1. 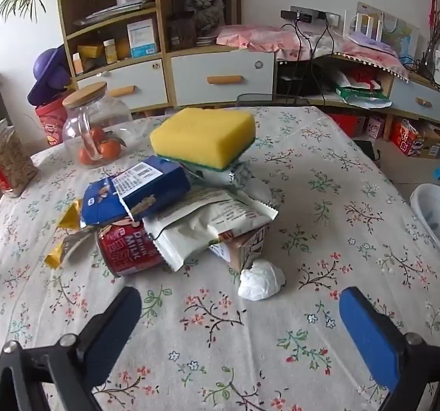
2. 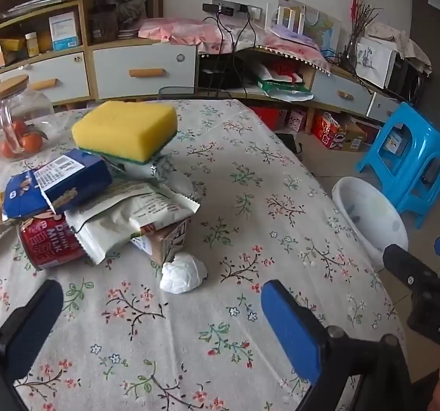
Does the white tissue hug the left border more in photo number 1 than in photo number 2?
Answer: no
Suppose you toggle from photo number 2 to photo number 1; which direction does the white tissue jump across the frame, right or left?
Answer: right
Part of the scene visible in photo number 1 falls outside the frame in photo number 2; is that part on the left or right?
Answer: left
